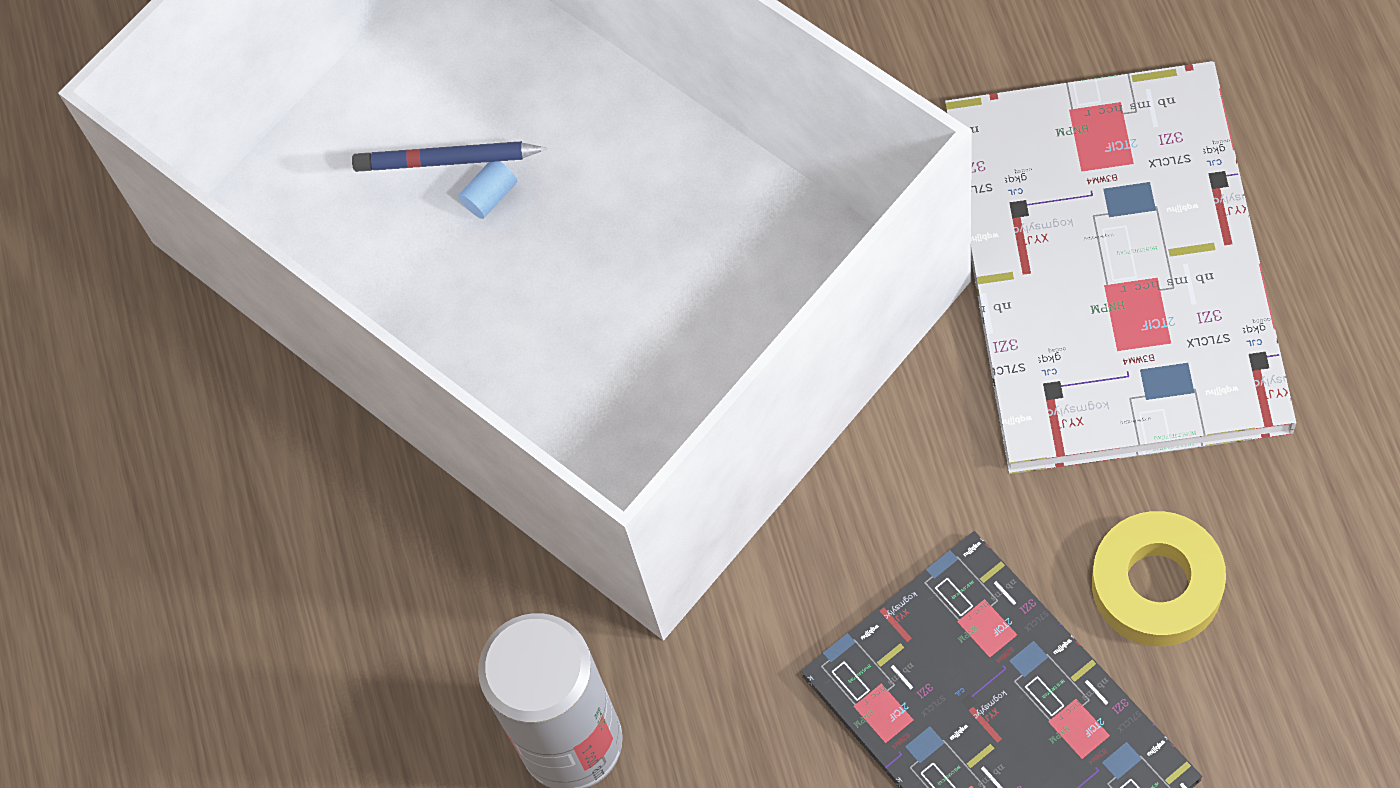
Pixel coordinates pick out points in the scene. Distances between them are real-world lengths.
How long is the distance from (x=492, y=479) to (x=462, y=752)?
0.466 feet

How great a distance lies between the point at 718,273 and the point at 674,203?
0.05 metres

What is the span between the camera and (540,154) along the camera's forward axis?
4.837ft

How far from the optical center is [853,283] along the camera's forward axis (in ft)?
4.13

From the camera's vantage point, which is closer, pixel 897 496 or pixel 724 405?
pixel 724 405

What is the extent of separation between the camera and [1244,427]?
1.36 metres

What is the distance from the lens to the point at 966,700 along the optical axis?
1.32 metres

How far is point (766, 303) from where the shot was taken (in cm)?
142.5

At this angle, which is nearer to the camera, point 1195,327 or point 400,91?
point 1195,327

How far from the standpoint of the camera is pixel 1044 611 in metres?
1.33

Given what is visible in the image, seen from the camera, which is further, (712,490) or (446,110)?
(446,110)

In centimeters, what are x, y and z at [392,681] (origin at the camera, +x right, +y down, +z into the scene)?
(-16.0, 15.0, 136.2)

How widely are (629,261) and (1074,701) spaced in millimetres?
346

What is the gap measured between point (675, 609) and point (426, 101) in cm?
34.8

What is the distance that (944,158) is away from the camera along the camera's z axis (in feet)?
4.14

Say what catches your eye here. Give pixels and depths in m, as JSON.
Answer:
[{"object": "book", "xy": [987, 690], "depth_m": 1.320}]

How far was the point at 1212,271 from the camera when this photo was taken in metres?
1.39

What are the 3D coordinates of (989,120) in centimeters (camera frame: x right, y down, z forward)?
(16.0, -15.1, 144.2)
